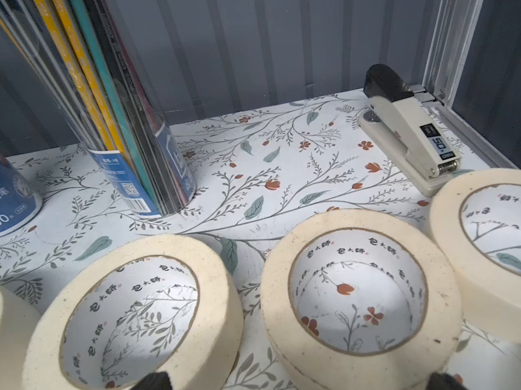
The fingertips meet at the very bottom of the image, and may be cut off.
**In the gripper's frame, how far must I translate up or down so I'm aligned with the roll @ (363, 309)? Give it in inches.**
Move the gripper 1.7 inches down.

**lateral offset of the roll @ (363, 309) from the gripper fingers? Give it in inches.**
Something like 1.6 inches right.

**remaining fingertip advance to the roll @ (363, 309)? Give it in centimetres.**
8.7 centimetres from the fingertips.

